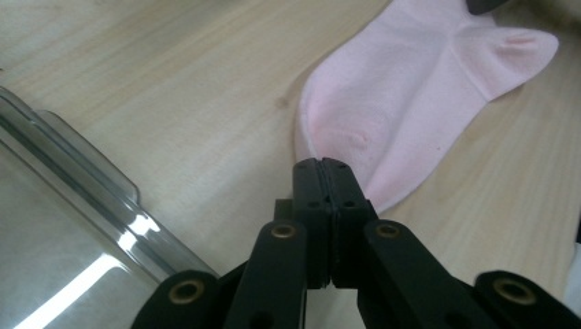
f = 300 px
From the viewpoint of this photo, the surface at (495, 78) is 16.7 centimetres away.
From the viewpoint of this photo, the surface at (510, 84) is 16.8 centimetres away.
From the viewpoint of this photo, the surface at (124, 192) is 9.7 centimetres away.
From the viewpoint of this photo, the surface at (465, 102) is 16.1 centimetres away.
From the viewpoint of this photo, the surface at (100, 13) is 12.0 centimetres away.
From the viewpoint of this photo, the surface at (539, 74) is 19.6 centimetres away.
